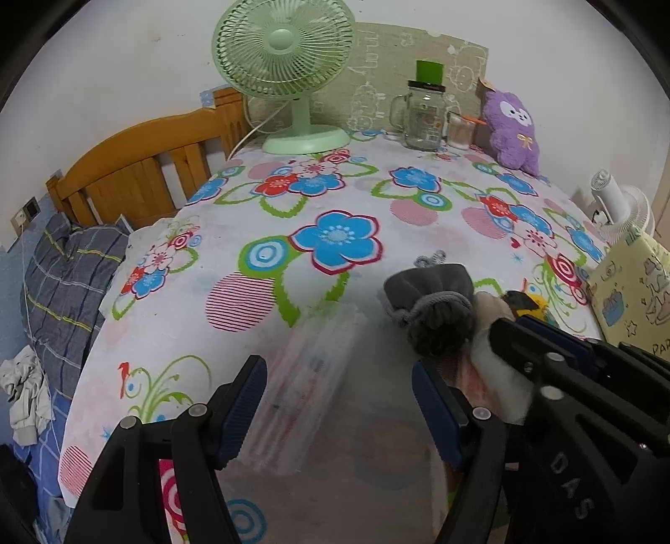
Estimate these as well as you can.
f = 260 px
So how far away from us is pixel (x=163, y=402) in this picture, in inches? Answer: 5.1 in
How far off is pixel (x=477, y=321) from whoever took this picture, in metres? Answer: 0.131 m
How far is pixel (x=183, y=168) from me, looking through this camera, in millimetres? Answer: 550 mm
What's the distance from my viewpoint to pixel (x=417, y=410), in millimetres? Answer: 132 mm
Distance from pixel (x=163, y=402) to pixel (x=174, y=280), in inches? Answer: 4.6 in
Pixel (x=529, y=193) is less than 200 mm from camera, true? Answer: no
